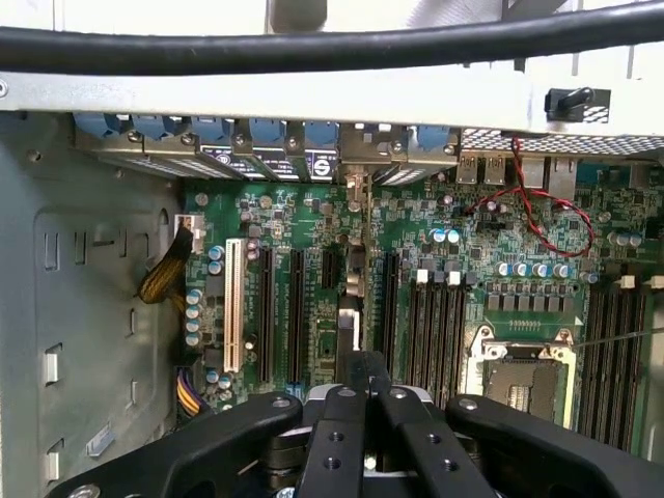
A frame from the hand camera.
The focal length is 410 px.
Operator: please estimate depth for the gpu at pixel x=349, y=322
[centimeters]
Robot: The depth is 20.9 centimeters.
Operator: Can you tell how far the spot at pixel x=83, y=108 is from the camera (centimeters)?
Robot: 11.2 centimeters.
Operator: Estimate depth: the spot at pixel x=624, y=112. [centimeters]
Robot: Estimated at 11.9 centimeters.
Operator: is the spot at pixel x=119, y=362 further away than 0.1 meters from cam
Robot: yes
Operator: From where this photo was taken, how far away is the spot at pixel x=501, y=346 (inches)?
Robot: The depth is 10.9 inches.
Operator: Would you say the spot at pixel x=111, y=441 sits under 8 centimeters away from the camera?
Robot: no
